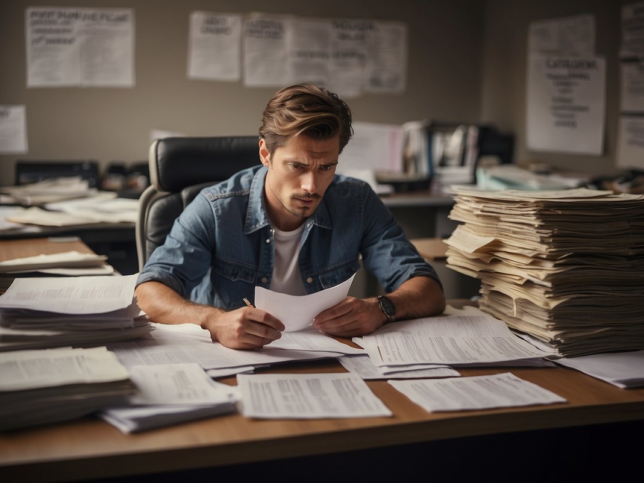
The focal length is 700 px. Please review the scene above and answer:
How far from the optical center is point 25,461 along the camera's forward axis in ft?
2.70

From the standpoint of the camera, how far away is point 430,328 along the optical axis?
1.40m

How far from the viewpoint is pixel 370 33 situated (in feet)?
11.8

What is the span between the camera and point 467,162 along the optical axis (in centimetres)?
353

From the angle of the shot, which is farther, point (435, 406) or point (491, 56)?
point (491, 56)

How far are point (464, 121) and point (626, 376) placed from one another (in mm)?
2852

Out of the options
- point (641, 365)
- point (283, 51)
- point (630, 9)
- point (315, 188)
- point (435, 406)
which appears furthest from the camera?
point (283, 51)

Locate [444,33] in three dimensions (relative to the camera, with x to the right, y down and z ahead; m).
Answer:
(0.65, -1.11, 3.74)

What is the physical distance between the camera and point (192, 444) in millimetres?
890

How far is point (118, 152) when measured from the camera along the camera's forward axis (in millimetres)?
3284

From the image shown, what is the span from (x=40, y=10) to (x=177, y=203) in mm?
1721

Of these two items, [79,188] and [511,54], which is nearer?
[79,188]

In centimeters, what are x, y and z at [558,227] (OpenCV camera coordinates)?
(44, -3, 130)

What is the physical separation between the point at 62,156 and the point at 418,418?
8.75 ft

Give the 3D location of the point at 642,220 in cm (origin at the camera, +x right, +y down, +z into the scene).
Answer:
(61, -4, 135)

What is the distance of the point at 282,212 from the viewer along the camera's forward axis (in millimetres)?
1754

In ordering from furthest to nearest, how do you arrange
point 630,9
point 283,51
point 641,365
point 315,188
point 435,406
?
point 283,51
point 630,9
point 315,188
point 641,365
point 435,406

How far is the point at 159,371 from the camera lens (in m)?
1.08

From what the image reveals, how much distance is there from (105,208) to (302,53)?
138 centimetres

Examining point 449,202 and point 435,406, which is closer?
point 435,406

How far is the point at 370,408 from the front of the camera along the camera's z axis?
1.02 metres

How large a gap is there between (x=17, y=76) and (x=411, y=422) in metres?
2.76

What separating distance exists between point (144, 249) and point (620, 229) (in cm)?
120
